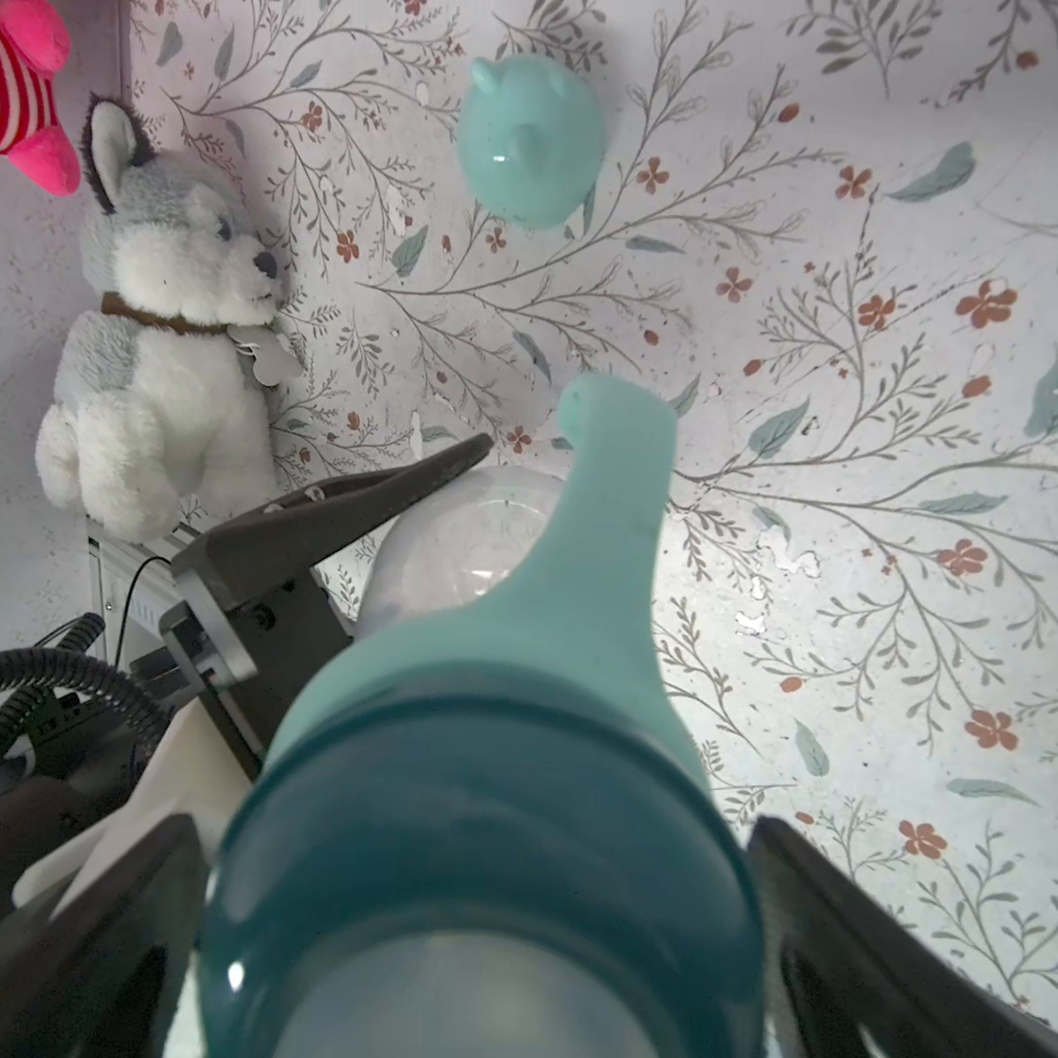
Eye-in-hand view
(1) Any idea how wide the mint eared dome cap is?
[a] 1.0 inches
[b] 1.7 inches
[c] 2.8 inches
[d] 0.6 inches
Solution: c
(2) Give me the range from the camera to the mint eared dome cap.
[a] 10.3 inches
[b] 1.0 inches
[c] 4.7 inches
[d] 2.2 inches
Solution: a
(3) Find the distance between the grey plush husky and the camera.
[a] 14.6 inches
[b] 8.1 inches
Solution: a
